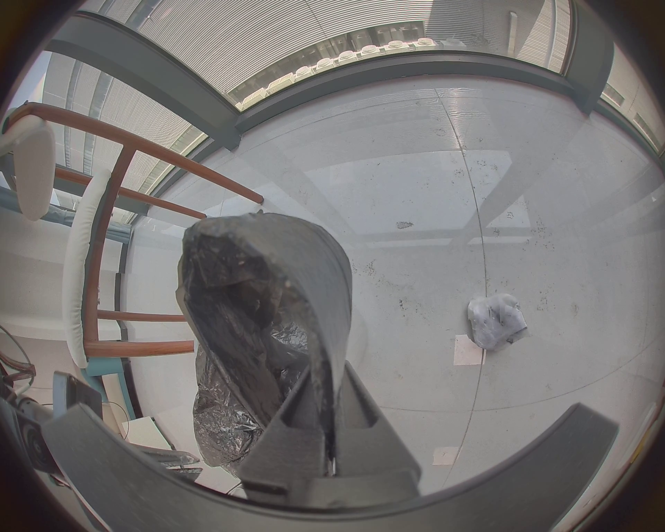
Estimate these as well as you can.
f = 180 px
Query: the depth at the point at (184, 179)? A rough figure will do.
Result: About 0.83 m from the camera.
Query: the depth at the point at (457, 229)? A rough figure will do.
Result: About 0.31 m from the camera.
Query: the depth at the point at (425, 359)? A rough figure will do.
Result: About 0.31 m from the camera.
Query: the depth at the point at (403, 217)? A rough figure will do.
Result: About 0.35 m from the camera.
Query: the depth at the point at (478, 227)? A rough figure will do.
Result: About 0.29 m from the camera.
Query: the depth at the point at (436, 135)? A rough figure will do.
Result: About 0.34 m from the camera.
